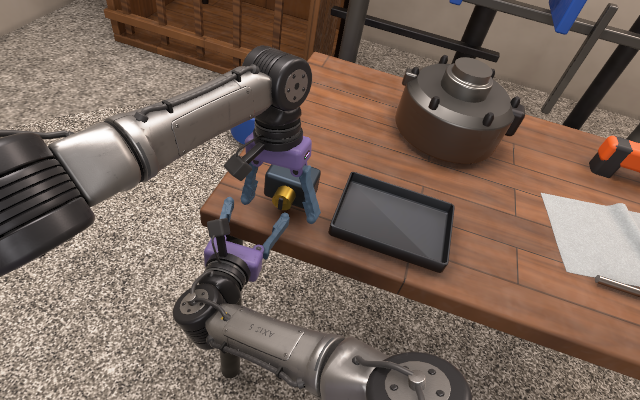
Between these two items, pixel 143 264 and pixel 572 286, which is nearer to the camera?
pixel 572 286

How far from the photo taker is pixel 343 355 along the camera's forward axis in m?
0.436

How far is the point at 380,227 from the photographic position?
800 mm

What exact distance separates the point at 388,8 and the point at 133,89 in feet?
5.805

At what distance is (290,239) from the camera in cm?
75.7

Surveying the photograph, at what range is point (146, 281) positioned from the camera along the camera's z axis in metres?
1.508

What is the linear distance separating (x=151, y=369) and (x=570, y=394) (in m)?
1.422

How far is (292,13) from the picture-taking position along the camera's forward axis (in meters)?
3.038

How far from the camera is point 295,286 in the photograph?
158.6cm

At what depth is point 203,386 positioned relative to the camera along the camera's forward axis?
1296 millimetres

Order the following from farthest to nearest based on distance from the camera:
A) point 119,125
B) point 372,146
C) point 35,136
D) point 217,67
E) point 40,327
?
1. point 217,67
2. point 40,327
3. point 372,146
4. point 119,125
5. point 35,136

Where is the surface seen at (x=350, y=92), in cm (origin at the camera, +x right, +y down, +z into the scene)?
(8.2, -28.9, 112.0)

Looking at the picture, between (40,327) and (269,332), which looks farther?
(40,327)

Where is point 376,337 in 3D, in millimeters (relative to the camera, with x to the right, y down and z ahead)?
(203, 493, 1494)

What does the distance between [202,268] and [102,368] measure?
0.452 m

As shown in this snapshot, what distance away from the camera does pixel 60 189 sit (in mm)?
328

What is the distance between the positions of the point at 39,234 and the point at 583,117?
2.575 meters

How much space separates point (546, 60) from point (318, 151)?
255.6 centimetres

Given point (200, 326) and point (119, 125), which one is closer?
point (119, 125)

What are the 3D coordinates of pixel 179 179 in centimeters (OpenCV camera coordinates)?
(-63.0, -9.2, 186.8)

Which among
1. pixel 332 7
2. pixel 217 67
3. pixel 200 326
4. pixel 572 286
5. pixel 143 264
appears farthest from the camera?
pixel 217 67

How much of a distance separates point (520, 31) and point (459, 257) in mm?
2526

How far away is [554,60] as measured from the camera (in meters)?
2.791
